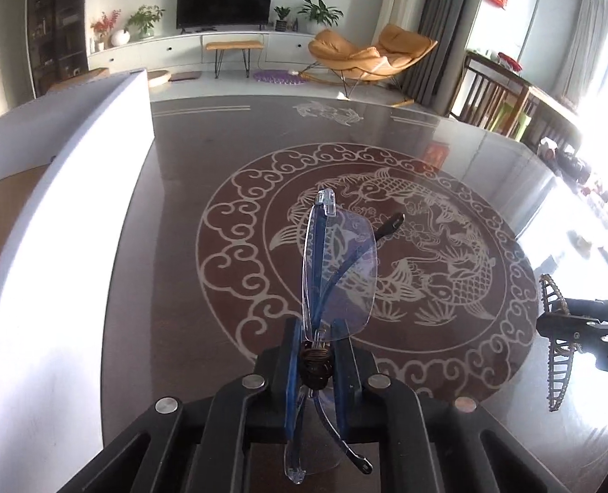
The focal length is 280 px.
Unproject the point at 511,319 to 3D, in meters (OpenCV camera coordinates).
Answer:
(0.199, 0.069, 0.214)

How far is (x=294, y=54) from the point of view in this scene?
232.2 centimetres

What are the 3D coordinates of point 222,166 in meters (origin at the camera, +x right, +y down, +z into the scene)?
(-0.093, -0.091, 0.304)

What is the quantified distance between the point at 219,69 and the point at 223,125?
248.1cm

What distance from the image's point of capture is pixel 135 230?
22.7cm

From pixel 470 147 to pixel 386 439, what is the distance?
579 mm

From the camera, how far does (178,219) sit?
0.242 m

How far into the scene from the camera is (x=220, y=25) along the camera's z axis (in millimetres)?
2093

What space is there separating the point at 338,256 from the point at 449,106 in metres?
2.931

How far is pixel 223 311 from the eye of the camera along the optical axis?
190mm

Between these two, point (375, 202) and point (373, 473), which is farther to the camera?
point (375, 202)

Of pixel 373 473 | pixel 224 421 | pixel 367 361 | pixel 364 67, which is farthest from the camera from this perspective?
pixel 364 67

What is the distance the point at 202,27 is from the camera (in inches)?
80.65

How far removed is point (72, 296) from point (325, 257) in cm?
14.6

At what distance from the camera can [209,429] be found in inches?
2.27

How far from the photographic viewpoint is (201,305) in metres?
0.191

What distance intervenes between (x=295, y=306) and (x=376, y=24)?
3.310 metres

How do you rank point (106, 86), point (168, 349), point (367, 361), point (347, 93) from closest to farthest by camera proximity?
point (367, 361) < point (168, 349) < point (106, 86) < point (347, 93)

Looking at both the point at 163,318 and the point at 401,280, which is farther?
the point at 401,280

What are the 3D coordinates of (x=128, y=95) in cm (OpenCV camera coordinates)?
(-17.6, -15.3, 21.5)

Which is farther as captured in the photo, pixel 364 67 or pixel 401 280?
pixel 364 67

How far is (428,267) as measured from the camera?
24.3 cm

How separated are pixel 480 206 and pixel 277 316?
1.027 feet
